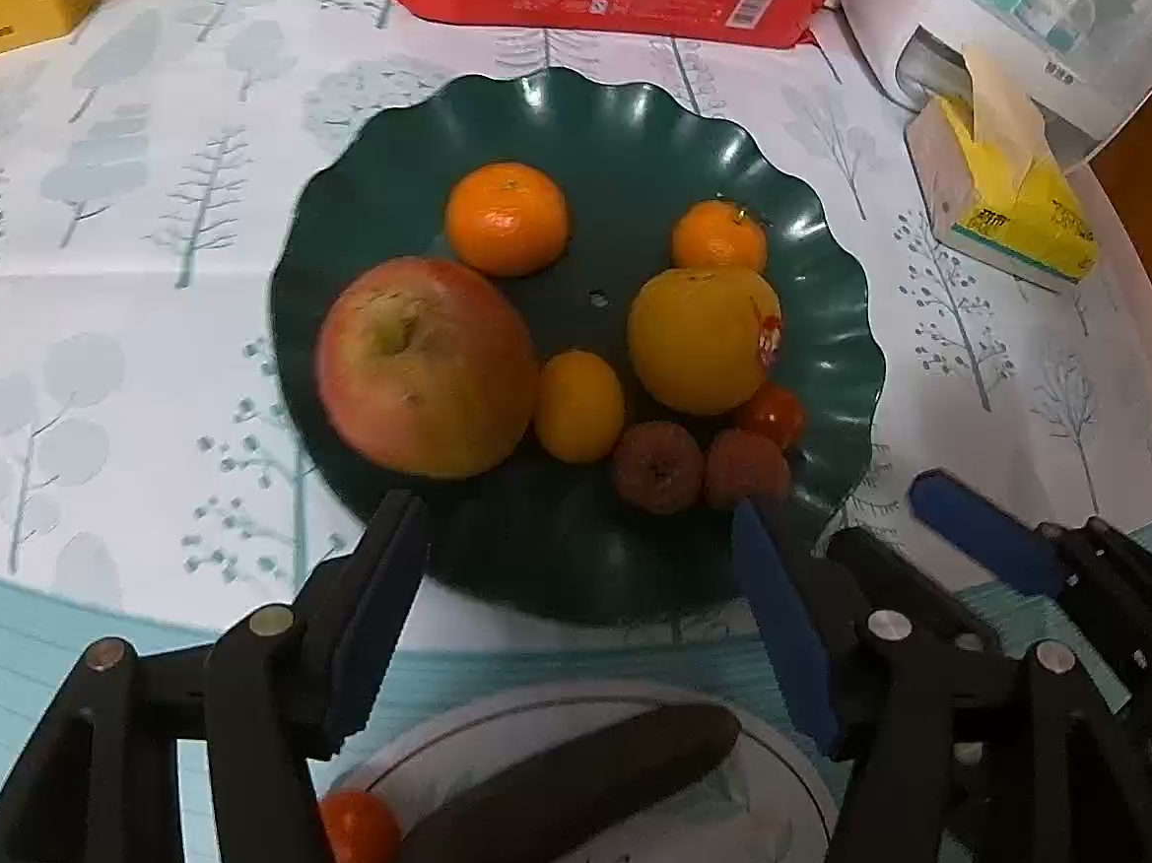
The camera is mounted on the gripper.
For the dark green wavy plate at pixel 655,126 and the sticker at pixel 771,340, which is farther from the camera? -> the dark green wavy plate
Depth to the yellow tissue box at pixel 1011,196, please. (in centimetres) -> 28.5 cm
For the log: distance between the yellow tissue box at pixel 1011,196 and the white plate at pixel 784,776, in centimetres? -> 33.0 cm
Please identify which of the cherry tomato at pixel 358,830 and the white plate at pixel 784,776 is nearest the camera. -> the cherry tomato
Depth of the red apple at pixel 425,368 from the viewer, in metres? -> 0.156 m
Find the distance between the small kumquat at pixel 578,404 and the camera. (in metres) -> 0.193 m
